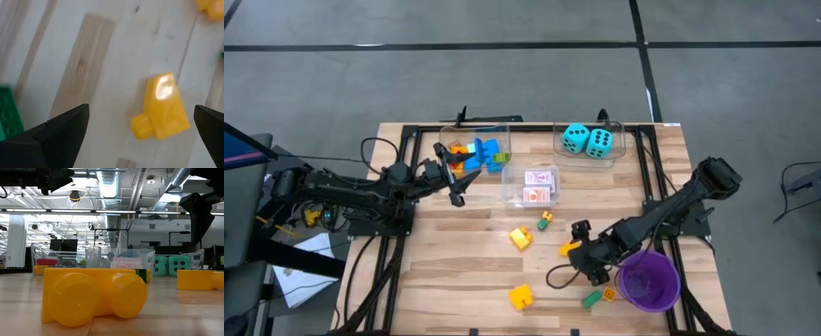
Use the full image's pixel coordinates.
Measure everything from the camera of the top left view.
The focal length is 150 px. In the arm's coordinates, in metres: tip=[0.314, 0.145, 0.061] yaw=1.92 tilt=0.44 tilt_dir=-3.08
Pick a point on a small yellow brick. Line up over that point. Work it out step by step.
Small yellow brick: pixel (163, 112)
Going straight down, the gripper lands at: (128, 103)
Error right in the image ~ 0.031 m
Error up in the image ~ -0.007 m
Image right, in the arm's axes = (cos(yaw), sin(yaw)) = (cos(1.92), sin(1.92)) = (-0.342, 0.940)
Image up, in the arm's axes = (-sin(yaw), cos(yaw)) = (-0.940, -0.342)
Move = error right * image right + error up * image up = 0.031 * (-0.342, 0.940) + (-0.007) * (-0.940, -0.342) = (-0.004, 0.032) m
Goal = tip + move = (0.314, 0.145) + (-0.004, 0.032) = (0.310, 0.177) m
Distance to move = sqrt((-0.004)**2 + 0.032**2) = 0.032 m
Lined up before the move (within 0.02 m)? 0.032 >= 0.02, so no
